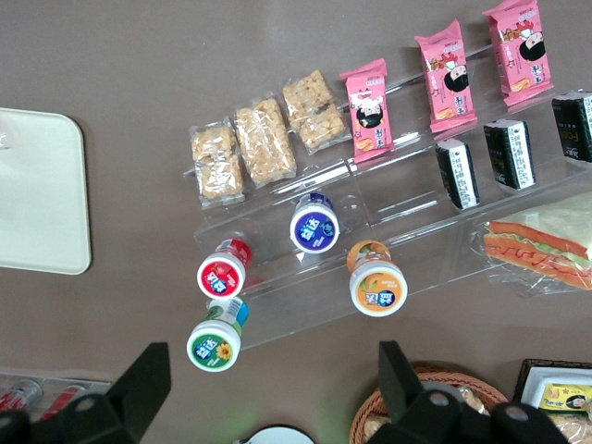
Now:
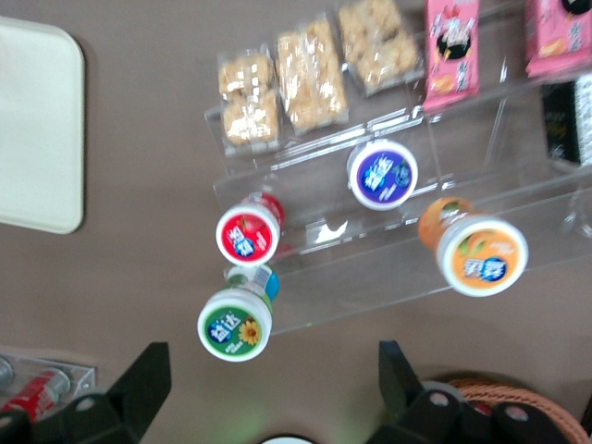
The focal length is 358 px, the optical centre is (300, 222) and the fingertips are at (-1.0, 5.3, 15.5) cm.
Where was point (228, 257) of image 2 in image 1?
[208, 294]
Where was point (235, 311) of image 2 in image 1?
[213, 337]
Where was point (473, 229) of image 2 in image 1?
[368, 273]
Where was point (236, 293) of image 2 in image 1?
[213, 324]
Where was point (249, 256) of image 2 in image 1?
[223, 292]
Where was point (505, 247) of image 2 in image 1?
[391, 283]
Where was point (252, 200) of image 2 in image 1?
[223, 248]
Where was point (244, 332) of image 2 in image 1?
[220, 351]
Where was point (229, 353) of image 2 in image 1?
[210, 366]
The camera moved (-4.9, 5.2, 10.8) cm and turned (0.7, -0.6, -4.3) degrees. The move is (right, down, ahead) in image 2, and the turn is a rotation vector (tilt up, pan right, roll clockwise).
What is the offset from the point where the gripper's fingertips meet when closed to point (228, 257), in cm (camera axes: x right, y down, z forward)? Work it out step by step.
In image 1: (208, 294)
Lens distortion: small
Without the rotation = (208, 294) rotated by (-0.7, 0.6, 4.3) degrees = (206, 291)
Shift in y = 291 - 257 = 34 px
Pixels from centre = 291 - 222 = 69 px
Depth = (focal length * move down - pixels from centre * move ahead) / shift = (358 * 5.2 - 69 * 10.8) / 34 = (1861.6 - 745.2) / 34 = 1116.4 / 34 = 32.8 cm
Right of the camera = (x - centre x) * depth / focal length = (228 - 300) * 32.8 / 358 = -6.6 cm
Down from the camera = (y - centre y) * depth / focal length = (257 - 222) * 32.8 / 358 = 3.2 cm
From the fingertips = (right, down, depth) - fingertips = (-6.6, 3.2, 32.8) - (-1.0, 5.3, 15.5) = (-5.6, -2.1, 17.3) cm
If I closed now, would that point be between the fingertips? no
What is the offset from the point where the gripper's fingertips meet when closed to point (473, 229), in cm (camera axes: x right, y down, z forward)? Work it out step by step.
In image 1: (368, 273)
Lens distortion: small
Without the rotation = (368, 273) rotated by (-0.7, 0.6, 4.3) degrees = (368, 283)
Shift in x = 368 - 473 = -105 px
Pixels from centre = 368 - 300 = 68 px
Depth = (focal length * move right - pixels from centre * move ahead) / shift = (358 * (-4.9) - 68 * 10.8) / (-105) = (-1754.2 - 734.4) / (-105) = -2488.6 / (-105) = 23.7 cm
Right of the camera = (x - centre x) * depth / focal length = (473 - 300) * 23.7 / 358 = 11.5 cm
Down from the camera = (y - centre y) * depth / focal length = (229 - 222) * 23.7 / 358 = 0.5 cm
From the fingertips = (right, down, depth) - fingertips = (11.5, 0.5, 23.7) - (-1.0, 5.3, 15.5) = (12.5, -4.8, 8.2) cm
If I closed now, would that point be between the fingertips? no
